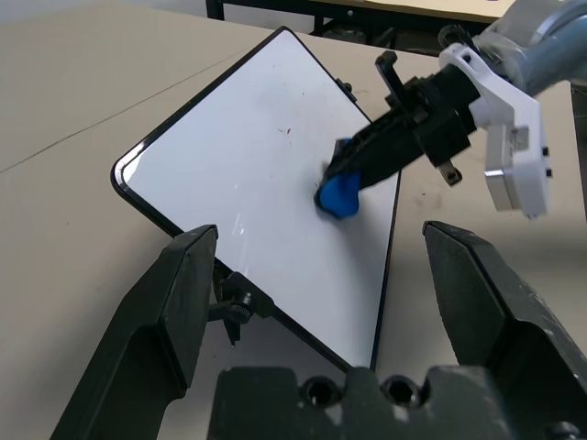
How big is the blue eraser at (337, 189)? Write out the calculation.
Physical span ≈ 3.3 cm
Endpoints: (337, 175), (337, 216)
Apparent span = 216 - 175 = 41 px
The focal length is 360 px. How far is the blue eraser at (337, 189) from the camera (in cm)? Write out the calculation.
Distance = focal length * physical span / apparent span = 360 * 3.3 / 41 = 29.0 cm
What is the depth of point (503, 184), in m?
0.204
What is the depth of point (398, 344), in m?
0.263
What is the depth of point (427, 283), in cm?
30.7
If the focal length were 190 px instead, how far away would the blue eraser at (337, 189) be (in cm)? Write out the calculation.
Distance = focal length * physical span / apparent span = 190 * 3.3 / 41 = 15.3 cm
